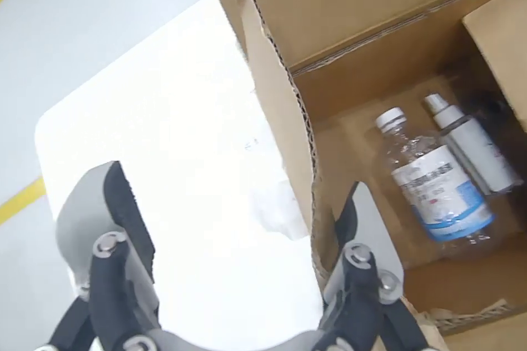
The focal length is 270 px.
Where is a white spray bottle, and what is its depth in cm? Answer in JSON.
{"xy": [471, 146], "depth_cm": 28.9}
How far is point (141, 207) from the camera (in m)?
0.448
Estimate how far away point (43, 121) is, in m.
0.542
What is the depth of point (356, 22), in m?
0.209
